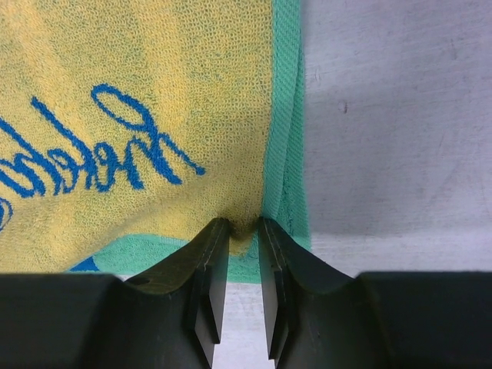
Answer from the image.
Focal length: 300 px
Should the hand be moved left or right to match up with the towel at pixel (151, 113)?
left
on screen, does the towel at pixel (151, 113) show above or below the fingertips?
above
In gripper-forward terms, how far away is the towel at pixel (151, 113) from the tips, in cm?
2.0
